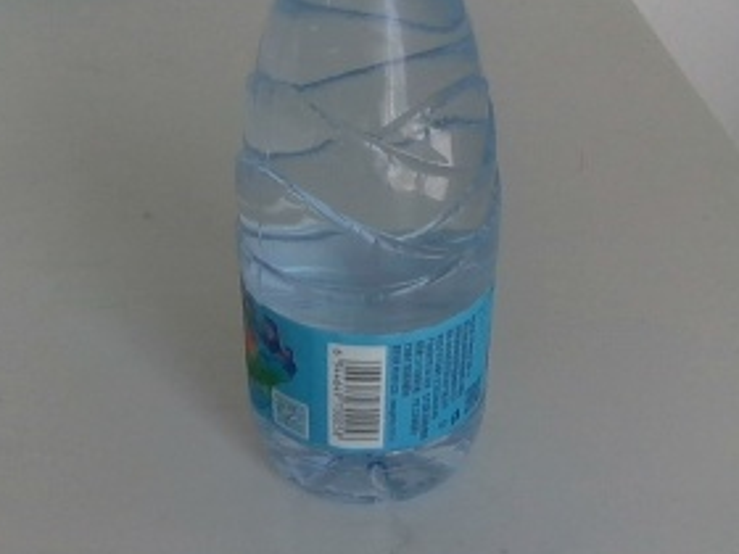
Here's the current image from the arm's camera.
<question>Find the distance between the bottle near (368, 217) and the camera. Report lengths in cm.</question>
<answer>26.7 cm</answer>
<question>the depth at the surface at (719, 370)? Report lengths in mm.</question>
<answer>379 mm</answer>
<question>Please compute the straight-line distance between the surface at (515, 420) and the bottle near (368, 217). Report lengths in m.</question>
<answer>0.113 m</answer>
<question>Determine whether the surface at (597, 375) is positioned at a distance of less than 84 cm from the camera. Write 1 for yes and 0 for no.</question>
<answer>1</answer>
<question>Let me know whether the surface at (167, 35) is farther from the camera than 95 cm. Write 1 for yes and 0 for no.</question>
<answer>0</answer>
